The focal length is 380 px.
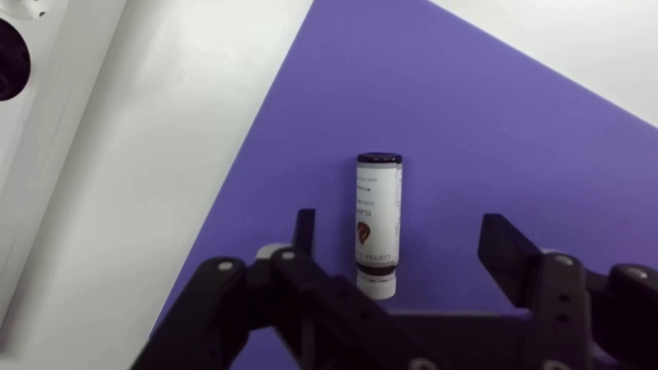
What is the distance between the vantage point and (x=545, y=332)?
0.261ft

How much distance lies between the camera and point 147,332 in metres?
0.247

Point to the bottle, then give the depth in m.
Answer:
(378, 213), 0.196 m

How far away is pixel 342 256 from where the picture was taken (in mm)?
226

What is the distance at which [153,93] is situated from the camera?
0.217m

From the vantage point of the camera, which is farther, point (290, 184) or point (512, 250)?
point (290, 184)

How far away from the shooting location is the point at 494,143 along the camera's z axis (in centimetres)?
20.6

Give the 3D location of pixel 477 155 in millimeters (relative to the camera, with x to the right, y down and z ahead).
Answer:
(81, -17, 208)

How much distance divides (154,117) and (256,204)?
0.254 ft

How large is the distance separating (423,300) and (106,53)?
23.2 centimetres

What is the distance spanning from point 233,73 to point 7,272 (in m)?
0.182

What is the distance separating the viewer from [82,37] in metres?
0.189

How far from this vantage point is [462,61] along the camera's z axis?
0.656 ft

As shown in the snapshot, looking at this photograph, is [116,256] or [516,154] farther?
[116,256]

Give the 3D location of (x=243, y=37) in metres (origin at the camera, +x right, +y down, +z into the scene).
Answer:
(-0.048, -0.082, 0.207)

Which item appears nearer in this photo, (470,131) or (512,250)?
(512,250)

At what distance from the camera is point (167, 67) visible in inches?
8.39

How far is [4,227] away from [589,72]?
325mm
